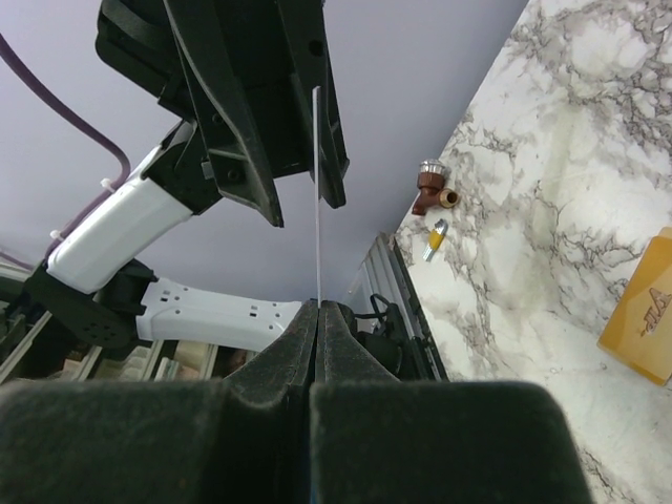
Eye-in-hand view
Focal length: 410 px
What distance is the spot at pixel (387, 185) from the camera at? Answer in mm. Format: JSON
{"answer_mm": 744}
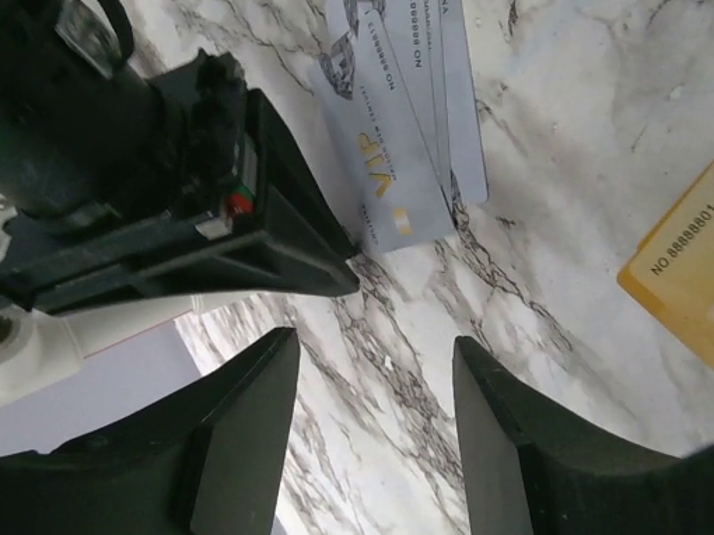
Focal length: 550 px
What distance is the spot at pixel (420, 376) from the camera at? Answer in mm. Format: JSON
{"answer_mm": 255}
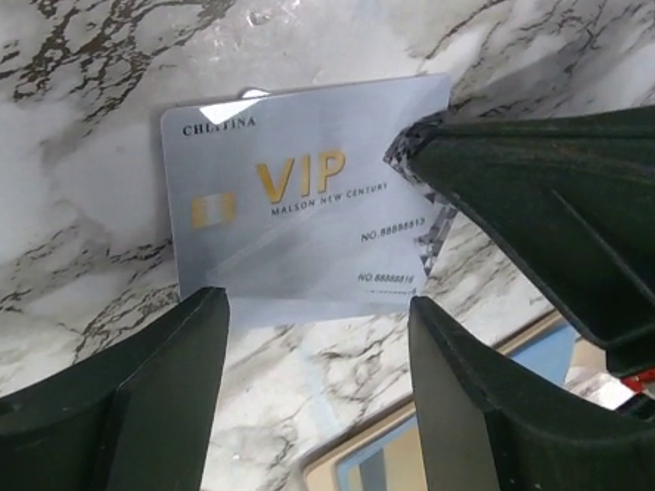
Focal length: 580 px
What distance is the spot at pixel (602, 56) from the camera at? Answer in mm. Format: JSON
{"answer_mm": 197}
